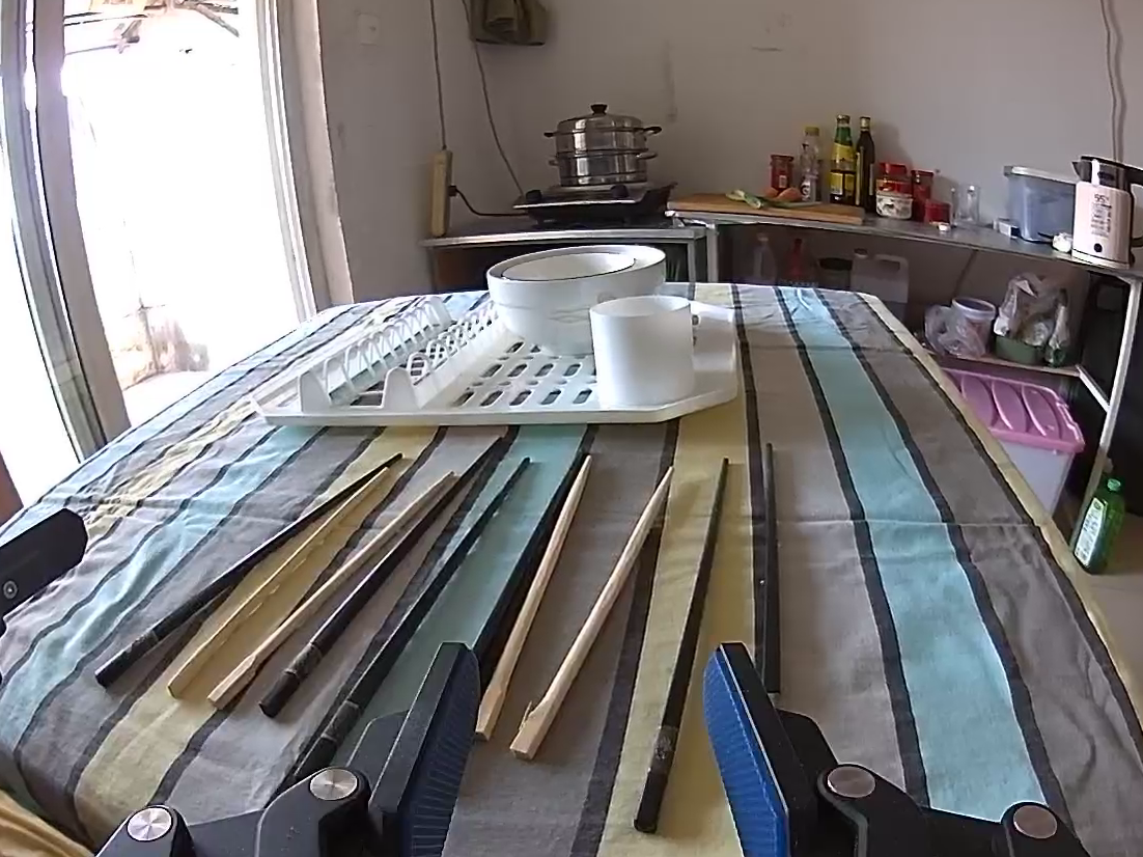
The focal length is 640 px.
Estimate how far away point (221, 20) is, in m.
1.72
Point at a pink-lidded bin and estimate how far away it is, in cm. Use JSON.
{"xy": [1027, 416], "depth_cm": 122.6}
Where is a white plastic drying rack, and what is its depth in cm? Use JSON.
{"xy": [422, 383], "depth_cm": 45.3}
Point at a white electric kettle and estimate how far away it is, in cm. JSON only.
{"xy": [1102, 233], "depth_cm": 91.7}
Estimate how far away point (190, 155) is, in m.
2.25
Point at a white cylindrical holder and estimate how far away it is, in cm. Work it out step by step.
Position in the image: (641, 336)
Endpoints: (595, 355), (693, 347)
Size in the image = sqrt((693 - 595)^2 + (355 - 347)^2) = 98 px
Physical size: about 6.4 cm
Depth = focal length * physical size / size in the image = 640 * 6.4 / 98 = 41.8 cm
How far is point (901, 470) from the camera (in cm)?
34.1
